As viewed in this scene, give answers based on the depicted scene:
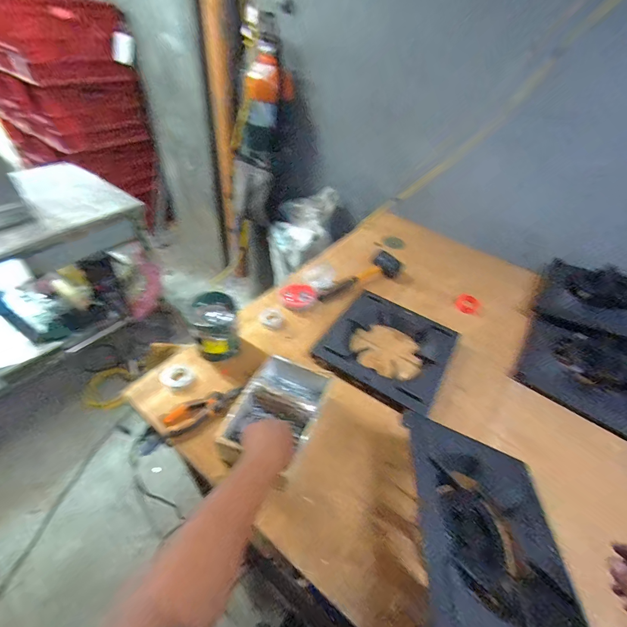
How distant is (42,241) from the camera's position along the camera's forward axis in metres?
1.25

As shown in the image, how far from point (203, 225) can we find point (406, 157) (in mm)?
1393

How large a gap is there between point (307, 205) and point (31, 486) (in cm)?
172.0

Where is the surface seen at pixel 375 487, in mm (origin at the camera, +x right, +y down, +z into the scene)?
(118, 330, 606)

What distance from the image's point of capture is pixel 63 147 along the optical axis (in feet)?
6.51

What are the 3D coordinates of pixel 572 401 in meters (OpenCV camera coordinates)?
(0.745, 0.254, 0.920)

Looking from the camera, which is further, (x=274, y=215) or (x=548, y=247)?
(x=274, y=215)

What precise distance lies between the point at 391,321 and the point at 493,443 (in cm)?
37.7

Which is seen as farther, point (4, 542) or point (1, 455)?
point (1, 455)

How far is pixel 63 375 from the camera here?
1488 millimetres

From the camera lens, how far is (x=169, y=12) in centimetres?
139.1

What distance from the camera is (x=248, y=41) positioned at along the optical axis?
3.960 feet

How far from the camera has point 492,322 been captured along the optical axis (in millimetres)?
1016

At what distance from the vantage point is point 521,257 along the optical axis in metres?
1.29

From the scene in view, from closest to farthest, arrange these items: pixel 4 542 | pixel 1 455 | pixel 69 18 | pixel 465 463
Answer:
pixel 465 463
pixel 4 542
pixel 1 455
pixel 69 18

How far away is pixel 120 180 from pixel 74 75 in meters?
0.62

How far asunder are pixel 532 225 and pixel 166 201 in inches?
91.33

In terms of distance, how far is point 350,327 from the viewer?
2.807ft

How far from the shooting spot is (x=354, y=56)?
1.16 metres

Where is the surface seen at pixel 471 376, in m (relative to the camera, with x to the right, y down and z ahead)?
(0.410, 0.163, 0.830)

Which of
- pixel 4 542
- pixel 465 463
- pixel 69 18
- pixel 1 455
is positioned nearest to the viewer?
pixel 465 463

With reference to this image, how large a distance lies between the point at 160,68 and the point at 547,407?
86.16 inches
